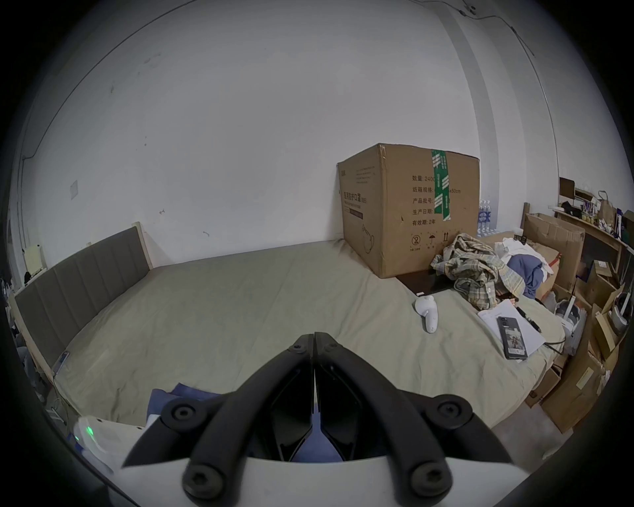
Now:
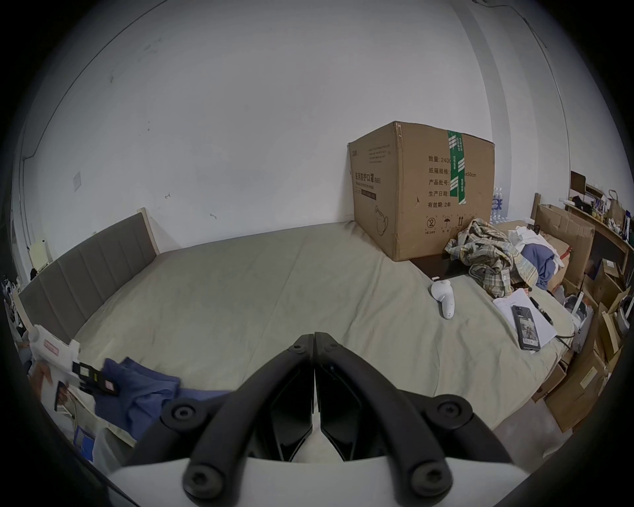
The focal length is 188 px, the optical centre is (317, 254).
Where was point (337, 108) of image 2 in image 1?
[327, 129]
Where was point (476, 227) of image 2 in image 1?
[461, 242]
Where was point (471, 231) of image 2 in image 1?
[456, 246]
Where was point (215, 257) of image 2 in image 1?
[207, 274]
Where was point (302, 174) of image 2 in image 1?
[293, 193]
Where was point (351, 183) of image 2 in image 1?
[340, 202]
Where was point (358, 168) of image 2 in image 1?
[346, 188]
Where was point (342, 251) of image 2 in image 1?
[330, 269]
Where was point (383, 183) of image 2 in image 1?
[369, 202]
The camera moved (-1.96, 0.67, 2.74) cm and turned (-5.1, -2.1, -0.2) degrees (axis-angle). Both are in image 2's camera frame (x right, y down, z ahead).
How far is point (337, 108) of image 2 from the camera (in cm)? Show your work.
Match in image 1: (327, 129)
Lens distortion: too large to triangulate
Estimated depth ≈ 90.3 cm
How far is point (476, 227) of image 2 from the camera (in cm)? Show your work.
Match in image 1: (461, 242)
Lens distortion: too large to triangulate
Estimated depth ≈ 56.5 cm
